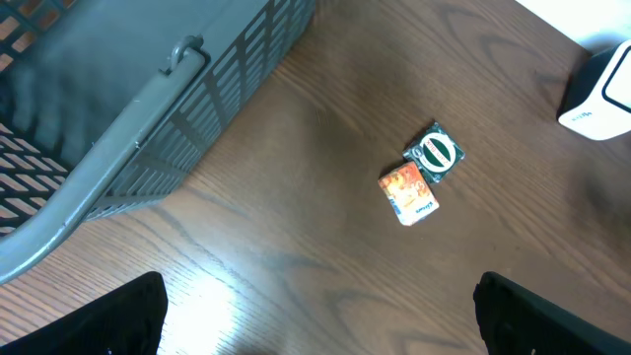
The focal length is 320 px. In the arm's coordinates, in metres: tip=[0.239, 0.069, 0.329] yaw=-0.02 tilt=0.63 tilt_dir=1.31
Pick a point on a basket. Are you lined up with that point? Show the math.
Basket: at (143, 134)
Where the gripper would land if lowered straight down: (272, 240)
Offset right in the picture: about -0.078 m
Offset up in the picture: about 0.065 m
Picture right, in the arm's axes = (cos(yaw), sin(yaw)) = (cos(-0.02), sin(-0.02)) = (1.000, -0.020)
Picture up, in the arm's axes = (-sin(yaw), cos(yaw)) = (0.020, 1.000)
Move = offset right * picture right + offset up * picture up = -0.078 * (1.000, -0.020) + 0.065 * (0.020, 1.000) = (-0.077, 0.067) m
Goal = tip + move = (0.239, 0.069) + (-0.077, 0.067) = (0.162, 0.136) m
Length of the move = sqrt((-0.077)^2 + 0.067^2) = 0.102 m
Lined up (within 0.02 m)? 0.102 >= 0.02, so no
